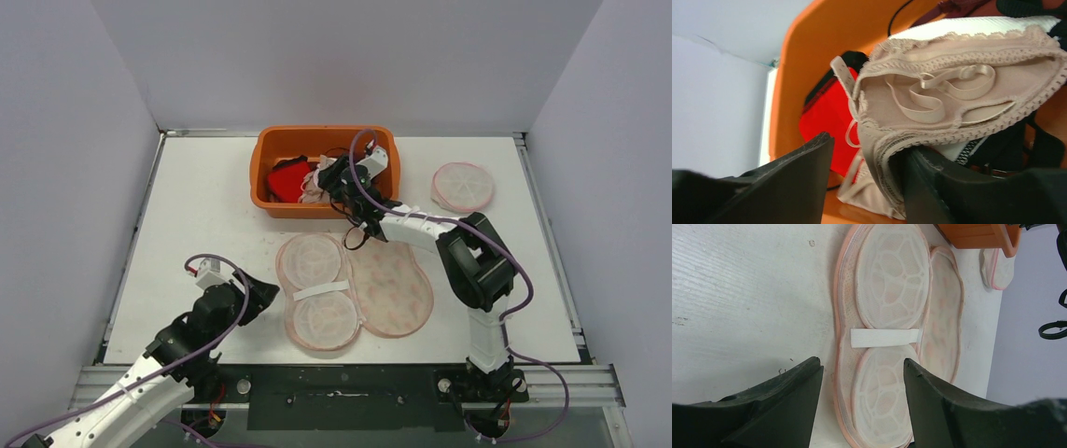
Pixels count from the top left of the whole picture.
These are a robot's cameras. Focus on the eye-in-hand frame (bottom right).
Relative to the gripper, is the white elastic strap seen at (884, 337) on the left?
No
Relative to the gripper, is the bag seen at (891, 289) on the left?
No
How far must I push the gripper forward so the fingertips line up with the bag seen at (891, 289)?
~154 mm
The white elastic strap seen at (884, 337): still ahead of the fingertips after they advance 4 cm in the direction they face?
Yes
